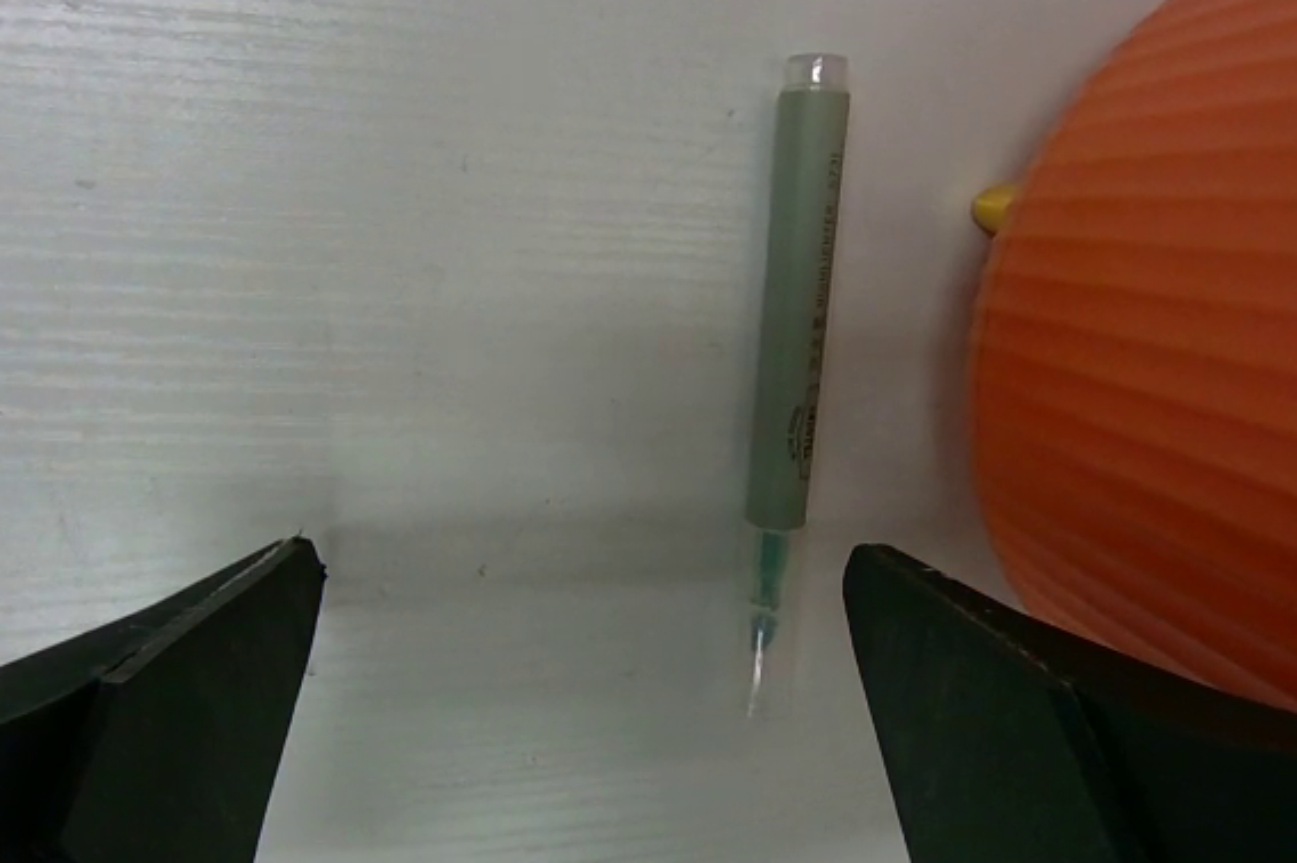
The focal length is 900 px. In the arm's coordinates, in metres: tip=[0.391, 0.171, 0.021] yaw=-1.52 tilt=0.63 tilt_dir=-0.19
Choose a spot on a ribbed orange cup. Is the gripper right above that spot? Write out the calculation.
Ribbed orange cup: at (1145, 313)
Where the gripper would land: (562, 528)
Offset right in the picture ~ 0.067 m
Offset up in the picture ~ 0.044 m
Picture right, in the arm's axes = (cos(yaw), sin(yaw)) = (cos(-1.52), sin(-1.52)) = (0.051, -0.999)
Picture up, in the arm's axes = (-sin(yaw), cos(yaw)) = (0.999, 0.051)
Move = offset right * picture right + offset up * picture up = 0.067 * (0.051, -0.999) + 0.044 * (0.999, 0.051) = (0.047, -0.065) m
Goal = tip + move = (0.391, 0.171) + (0.047, -0.065) = (0.438, 0.106) m
Length of the move = sqrt(0.047**2 + (-0.065)**2) = 0.080 m
Lined up (within 0.02 m)? 0.080 >= 0.02, so no
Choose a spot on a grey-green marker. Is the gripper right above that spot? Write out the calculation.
Grey-green marker: at (816, 92)
Where the gripper would land: (562, 528)
Offset right in the picture ~ 0.043 m
Offset up in the picture ~ 0.076 m
Picture right, in the arm's axes = (cos(yaw), sin(yaw)) = (cos(-1.52), sin(-1.52)) = (0.051, -0.999)
Picture up, in the arm's axes = (-sin(yaw), cos(yaw)) = (0.999, 0.051)
Move = offset right * picture right + offset up * picture up = 0.043 * (0.051, -0.999) + 0.076 * (0.999, 0.051) = (0.078, -0.039) m
Goal = tip + move = (0.391, 0.171) + (0.078, -0.039) = (0.469, 0.132) m
Length of the move = sqrt(0.078**2 + (-0.039)**2) = 0.087 m
Lined up (within 0.02 m)? 0.087 >= 0.02, so no
